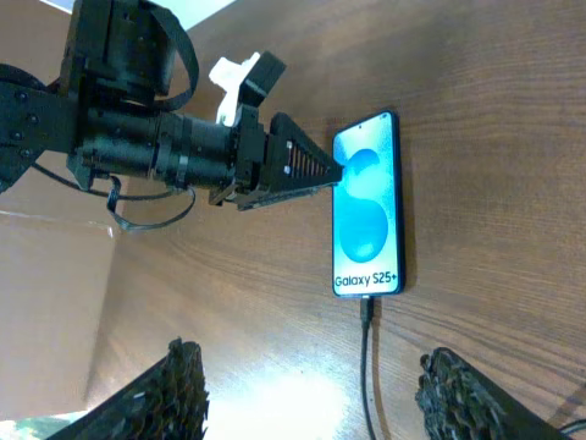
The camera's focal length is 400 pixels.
Measured from the camera, the phone near (366, 193) is 35 cm away.
The TCP must translate sideways to align with the phone near (366, 193), by 4 cm to the right.
